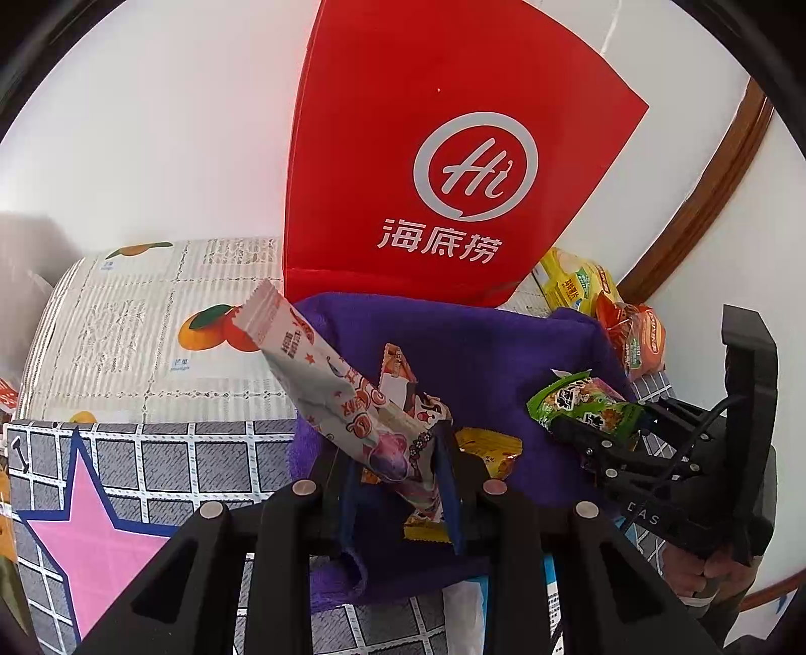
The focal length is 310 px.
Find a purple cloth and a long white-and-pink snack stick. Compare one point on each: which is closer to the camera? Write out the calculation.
Purple cloth: pixel (485, 360), depth ≈ 27.1 cm
Long white-and-pink snack stick: pixel (328, 392), depth ≈ 8.4 cm
Depths: 8.4 < 27.1
Answer: long white-and-pink snack stick
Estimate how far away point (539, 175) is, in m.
0.168
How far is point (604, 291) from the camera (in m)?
0.365
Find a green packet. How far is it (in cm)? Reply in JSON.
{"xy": [580, 396], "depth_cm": 18.6}
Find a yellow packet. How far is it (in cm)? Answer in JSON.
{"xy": [569, 280], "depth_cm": 34.6}
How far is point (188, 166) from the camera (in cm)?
19.9
